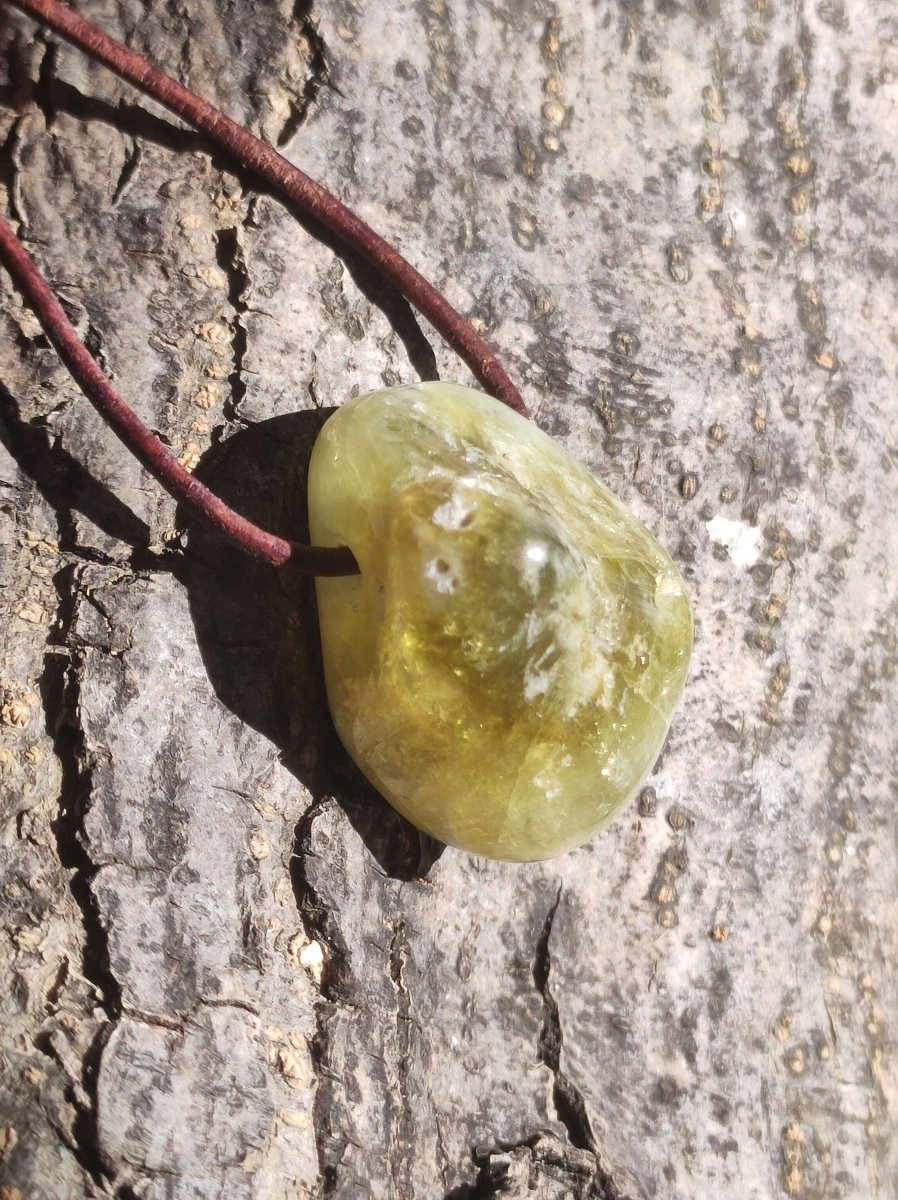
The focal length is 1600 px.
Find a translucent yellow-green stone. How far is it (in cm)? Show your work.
Pixel: (489, 620)
Opposite edges: (395, 390), (579, 840)
Size in pixels = sqrt((579 - 395)^2 + (840 - 390)^2) = 486 px
Real size: about 2.6 cm
Depth = focal length * real size / size in pixels = 1600 * 2.6 / 486 = 8.6 cm
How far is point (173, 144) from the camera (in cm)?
8.8
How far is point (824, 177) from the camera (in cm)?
11.0
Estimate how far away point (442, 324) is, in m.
0.093
